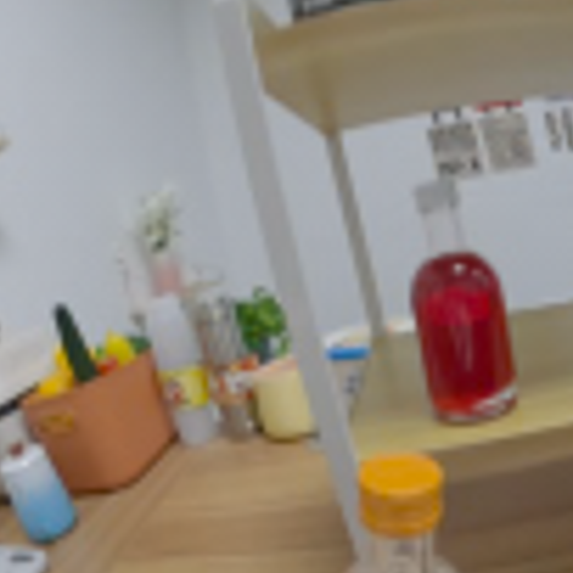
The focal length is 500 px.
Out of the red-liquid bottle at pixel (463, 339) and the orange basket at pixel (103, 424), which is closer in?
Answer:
The red-liquid bottle, I think.
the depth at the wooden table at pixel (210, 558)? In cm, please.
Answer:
The wooden table at pixel (210, 558) sits about 39.6 centimetres away.
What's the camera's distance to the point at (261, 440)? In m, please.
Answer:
Around 0.644 metres.
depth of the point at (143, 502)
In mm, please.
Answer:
Approximately 549 millimetres.
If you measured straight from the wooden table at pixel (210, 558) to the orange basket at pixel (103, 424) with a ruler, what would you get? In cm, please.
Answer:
They're about 26.6 centimetres apart.
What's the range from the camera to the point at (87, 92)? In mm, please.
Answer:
Around 1304 millimetres.
